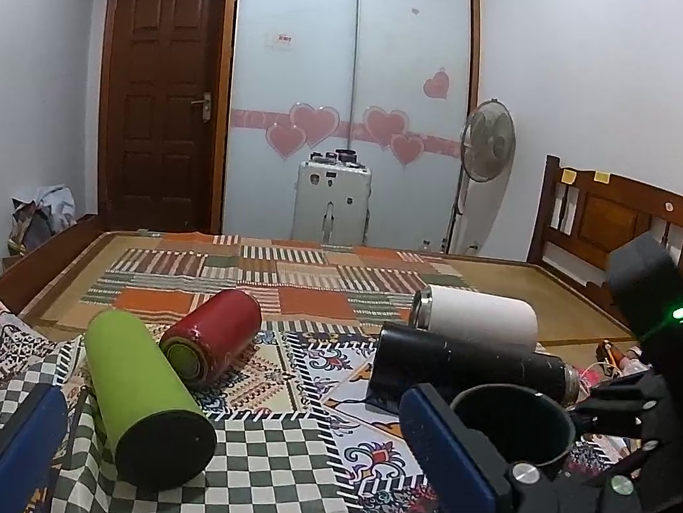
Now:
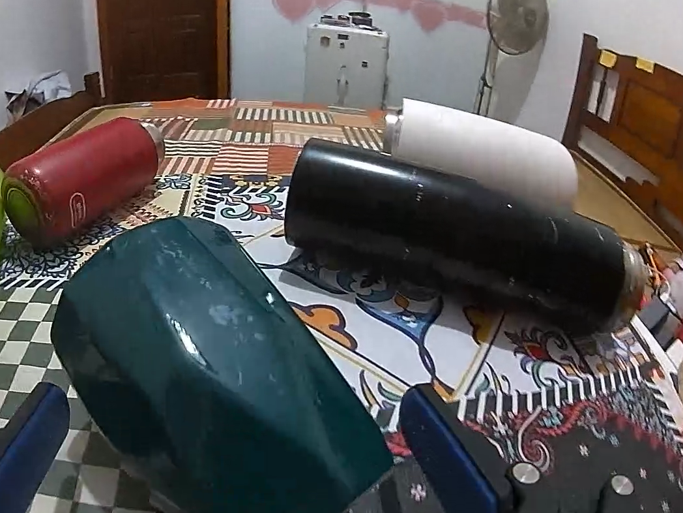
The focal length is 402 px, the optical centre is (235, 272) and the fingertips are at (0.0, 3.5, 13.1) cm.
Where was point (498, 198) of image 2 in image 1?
[491, 353]
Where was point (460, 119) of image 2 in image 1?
[465, 297]
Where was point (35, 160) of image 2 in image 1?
[190, 322]
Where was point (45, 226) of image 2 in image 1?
[208, 374]
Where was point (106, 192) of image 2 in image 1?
[235, 349]
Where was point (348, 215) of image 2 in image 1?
[409, 370]
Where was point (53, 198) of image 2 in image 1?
[214, 355]
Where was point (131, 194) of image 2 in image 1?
[242, 348]
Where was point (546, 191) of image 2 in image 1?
[518, 341]
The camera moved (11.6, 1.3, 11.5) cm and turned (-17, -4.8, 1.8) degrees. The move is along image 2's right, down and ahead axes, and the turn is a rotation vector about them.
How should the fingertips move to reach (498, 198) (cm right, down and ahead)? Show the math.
In image 1: (491, 353)
Lens distortion: too large to triangulate
Depth: about 15.8 cm
Right of the camera: about 12.5 cm
Down from the camera: about -3.5 cm
From the fingertips = (right, down, depth) - fingertips = (12.5, -3.5, 15.8) - (0.0, 3.5, 13.1) = (12.5, -7.0, 2.7) cm
If I closed now, would that point be between the fingertips? no
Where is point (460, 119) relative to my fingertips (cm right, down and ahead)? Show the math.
In image 1: (465, 297)
Lens distortion: too large to triangulate
Depth: about 20.6 cm
Right of the camera: about 13.9 cm
Down from the camera: about -9.4 cm
From the fingertips = (right, down, depth) - fingertips = (13.9, -9.4, 20.6) - (0.0, 3.5, 13.1) = (13.9, -12.9, 7.5) cm
If I closed now, would that point be between the fingertips? no
